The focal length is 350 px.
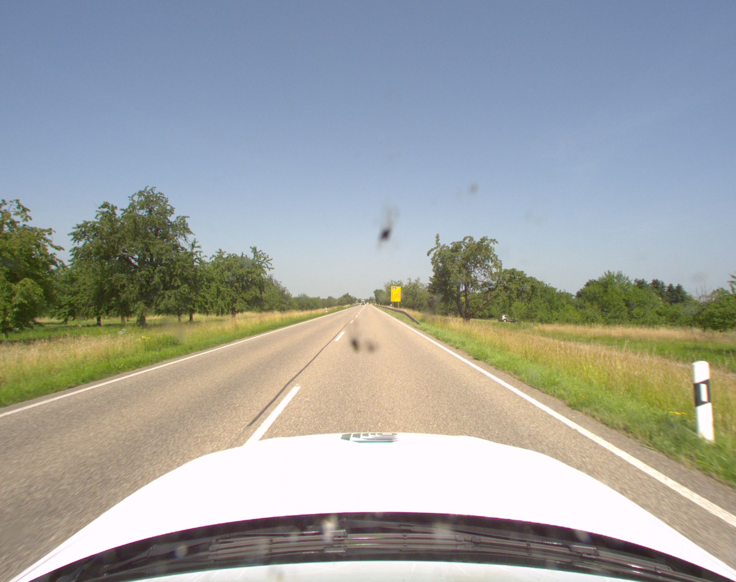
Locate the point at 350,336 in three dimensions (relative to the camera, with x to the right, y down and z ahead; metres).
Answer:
(-0.80, 2.05, 15.87)

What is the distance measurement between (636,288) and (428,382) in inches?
3456

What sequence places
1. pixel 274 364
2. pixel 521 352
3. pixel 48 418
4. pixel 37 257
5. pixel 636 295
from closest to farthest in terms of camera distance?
pixel 48 418
pixel 274 364
pixel 521 352
pixel 37 257
pixel 636 295

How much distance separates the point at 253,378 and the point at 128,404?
7.33ft

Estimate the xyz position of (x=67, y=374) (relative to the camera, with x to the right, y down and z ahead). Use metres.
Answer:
(-6.56, 1.80, 7.45)

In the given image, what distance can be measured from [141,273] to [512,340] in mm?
26544

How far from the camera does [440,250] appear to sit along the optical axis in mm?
26378

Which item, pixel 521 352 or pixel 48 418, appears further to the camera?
pixel 521 352

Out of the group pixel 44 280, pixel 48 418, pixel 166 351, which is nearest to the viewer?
pixel 48 418

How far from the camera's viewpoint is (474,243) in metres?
25.4

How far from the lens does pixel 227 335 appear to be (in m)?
15.7

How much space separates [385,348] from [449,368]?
147 inches

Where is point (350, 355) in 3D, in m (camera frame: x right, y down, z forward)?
(-0.50, 1.84, 9.92)

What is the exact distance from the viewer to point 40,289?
17.7 m

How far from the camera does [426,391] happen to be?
231 inches

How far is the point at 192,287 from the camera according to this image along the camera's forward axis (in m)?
31.8

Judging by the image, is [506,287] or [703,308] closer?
[506,287]

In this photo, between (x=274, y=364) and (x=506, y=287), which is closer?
(x=274, y=364)

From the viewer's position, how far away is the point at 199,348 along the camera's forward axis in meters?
11.3

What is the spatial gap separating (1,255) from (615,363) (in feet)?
79.2

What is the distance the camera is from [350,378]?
22.7 ft

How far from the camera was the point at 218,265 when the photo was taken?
5136 cm

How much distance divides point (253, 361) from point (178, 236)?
28.3 meters
